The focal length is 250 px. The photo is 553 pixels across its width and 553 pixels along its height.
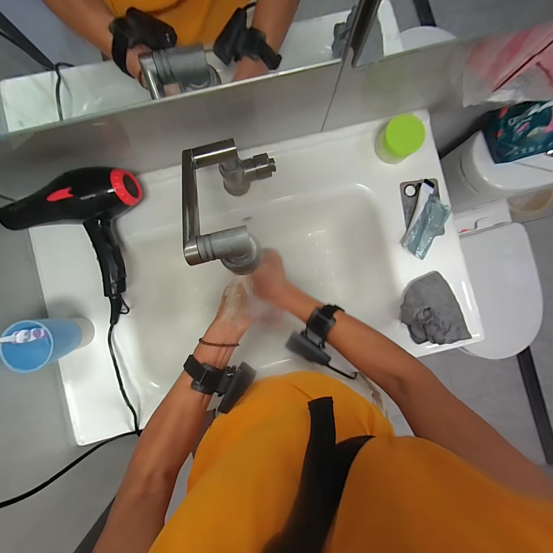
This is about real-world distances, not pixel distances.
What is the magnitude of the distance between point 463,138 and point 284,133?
19.37 inches

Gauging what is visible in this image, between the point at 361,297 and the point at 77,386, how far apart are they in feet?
1.948

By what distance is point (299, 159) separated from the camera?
48.2cm

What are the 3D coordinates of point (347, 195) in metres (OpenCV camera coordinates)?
(0.149, -0.169, 0.513)

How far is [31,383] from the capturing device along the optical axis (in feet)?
1.359

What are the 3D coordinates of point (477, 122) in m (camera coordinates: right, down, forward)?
(0.482, -0.370, 0.585)

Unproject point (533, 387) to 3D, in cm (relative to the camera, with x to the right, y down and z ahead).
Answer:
(129.0, 55.2, 125.3)

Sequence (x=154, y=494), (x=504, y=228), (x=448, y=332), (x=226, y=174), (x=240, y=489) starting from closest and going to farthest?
1. (x=240, y=489)
2. (x=154, y=494)
3. (x=226, y=174)
4. (x=448, y=332)
5. (x=504, y=228)

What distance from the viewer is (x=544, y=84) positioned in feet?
1.167

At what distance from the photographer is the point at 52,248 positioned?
46.0 cm

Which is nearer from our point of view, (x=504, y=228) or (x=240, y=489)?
(x=240, y=489)

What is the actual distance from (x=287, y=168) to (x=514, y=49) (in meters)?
0.344

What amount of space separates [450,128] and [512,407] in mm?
1393

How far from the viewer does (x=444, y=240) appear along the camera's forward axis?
48.9 cm

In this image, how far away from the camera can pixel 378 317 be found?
1.815ft

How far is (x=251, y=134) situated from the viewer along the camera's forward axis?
1.503 ft

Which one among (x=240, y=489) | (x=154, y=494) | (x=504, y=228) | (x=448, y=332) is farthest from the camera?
(x=504, y=228)

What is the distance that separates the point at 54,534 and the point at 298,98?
0.799m

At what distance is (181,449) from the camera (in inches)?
12.29

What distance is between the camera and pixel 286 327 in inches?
20.32

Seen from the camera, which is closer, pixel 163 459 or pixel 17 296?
pixel 163 459

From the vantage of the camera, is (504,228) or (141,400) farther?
(504,228)

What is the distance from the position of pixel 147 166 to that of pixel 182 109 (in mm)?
134
